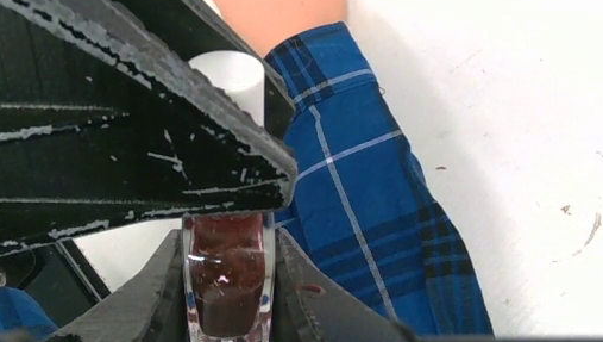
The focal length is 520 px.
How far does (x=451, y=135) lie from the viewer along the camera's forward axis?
32.8cm

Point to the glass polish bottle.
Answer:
(230, 298)

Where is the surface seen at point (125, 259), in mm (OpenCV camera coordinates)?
(-127, 63, 355)

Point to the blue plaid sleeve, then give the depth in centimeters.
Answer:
(372, 209), 28.0 centimeters

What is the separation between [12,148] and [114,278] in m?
0.30

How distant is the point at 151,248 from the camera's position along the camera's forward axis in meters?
0.35

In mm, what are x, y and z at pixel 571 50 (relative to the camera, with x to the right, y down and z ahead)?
(159, -71, 328)

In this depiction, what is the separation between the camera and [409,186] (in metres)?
0.28

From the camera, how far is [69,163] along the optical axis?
0.08m

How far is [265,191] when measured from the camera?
9.6 centimetres

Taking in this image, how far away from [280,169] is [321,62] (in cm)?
22.3

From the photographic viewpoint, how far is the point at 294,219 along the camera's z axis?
1.012 ft

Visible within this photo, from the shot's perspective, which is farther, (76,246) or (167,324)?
(76,246)

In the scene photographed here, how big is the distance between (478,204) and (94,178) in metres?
0.26

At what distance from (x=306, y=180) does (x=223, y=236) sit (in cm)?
18.4

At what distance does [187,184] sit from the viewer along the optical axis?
0.302 ft

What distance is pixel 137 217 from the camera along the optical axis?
0.09 m

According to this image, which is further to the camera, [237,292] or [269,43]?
[269,43]

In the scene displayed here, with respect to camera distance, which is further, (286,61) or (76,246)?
(76,246)
